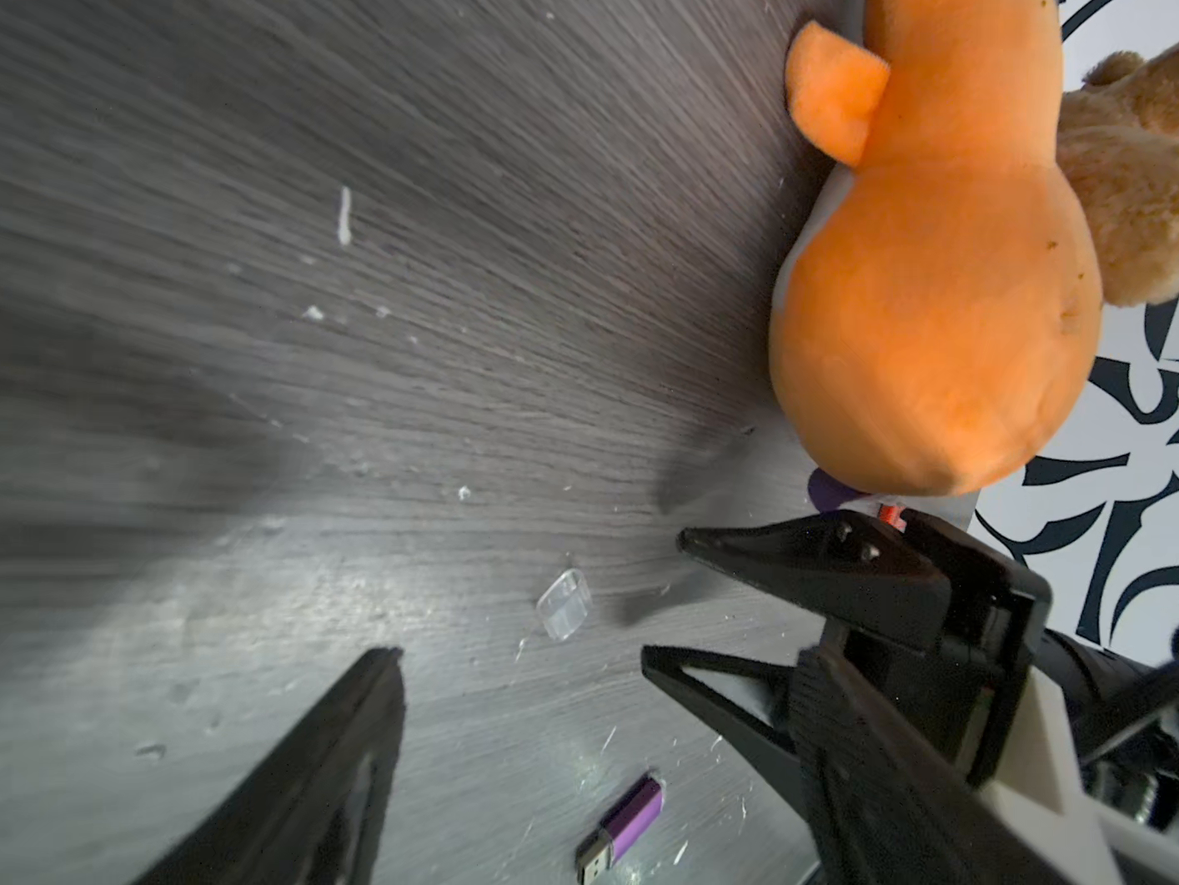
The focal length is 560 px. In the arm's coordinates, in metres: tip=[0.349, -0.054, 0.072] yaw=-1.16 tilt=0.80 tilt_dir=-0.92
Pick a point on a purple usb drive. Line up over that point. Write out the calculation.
Purple usb drive: at (636, 812)
Where the gripper would land: (423, 543)
Gap right in the image ≈ 0.080 m
Gap up in the image ≈ -0.158 m
Image right, in the arm's axes = (cos(yaw), sin(yaw)) = (cos(-1.16), sin(-1.16)) = (0.399, -0.917)
Image up, in the arm's axes = (-sin(yaw), cos(yaw)) = (0.917, 0.399)
Move = gap right × image right + gap up × image up = 0.080 × (0.399, -0.917) + (-0.158) × (0.917, 0.399) = (-0.113, -0.136) m
Goal = tip + move = (0.349, -0.054) + (-0.113, -0.136) = (0.236, -0.190) m
Length of the move = √((-0.113)² + (-0.136)²) = 0.177 m
Already lined up (within 0.02 m)? 0.177 ≥ 0.02, so no
